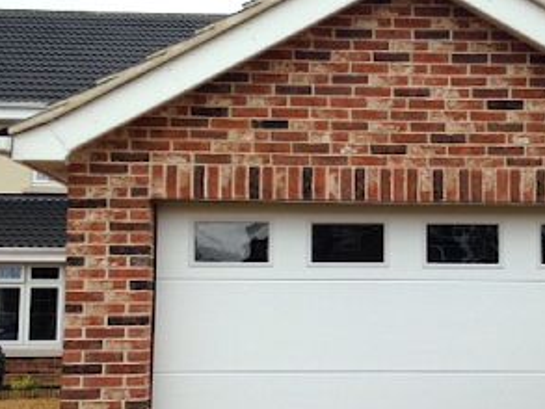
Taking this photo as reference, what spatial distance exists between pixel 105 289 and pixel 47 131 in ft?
3.53

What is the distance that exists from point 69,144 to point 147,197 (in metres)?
0.59

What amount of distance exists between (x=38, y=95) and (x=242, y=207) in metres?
12.9

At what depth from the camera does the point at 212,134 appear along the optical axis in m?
5.71

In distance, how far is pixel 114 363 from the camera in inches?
219

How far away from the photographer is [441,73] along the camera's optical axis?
18.6 ft

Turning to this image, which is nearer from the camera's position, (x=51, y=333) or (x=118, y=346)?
(x=118, y=346)

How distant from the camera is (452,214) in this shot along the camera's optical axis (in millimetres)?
5710

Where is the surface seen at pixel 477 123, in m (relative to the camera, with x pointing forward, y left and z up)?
(5.59, -1.39, 0.55)

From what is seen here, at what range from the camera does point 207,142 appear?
571cm

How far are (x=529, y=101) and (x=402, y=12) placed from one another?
1069mm

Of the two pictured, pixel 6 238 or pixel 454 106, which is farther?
pixel 6 238

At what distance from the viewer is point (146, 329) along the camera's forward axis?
5.59 meters

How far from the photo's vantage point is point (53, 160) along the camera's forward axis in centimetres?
563

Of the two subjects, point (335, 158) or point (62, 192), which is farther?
point (62, 192)

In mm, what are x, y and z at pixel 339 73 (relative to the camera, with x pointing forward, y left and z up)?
(5722, -461, 893)

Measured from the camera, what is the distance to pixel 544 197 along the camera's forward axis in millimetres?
5456

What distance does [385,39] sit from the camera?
576cm

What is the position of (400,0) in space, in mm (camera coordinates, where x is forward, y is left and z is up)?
(5786, -891, 1409)

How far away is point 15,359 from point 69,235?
1107cm

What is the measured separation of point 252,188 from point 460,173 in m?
1.40
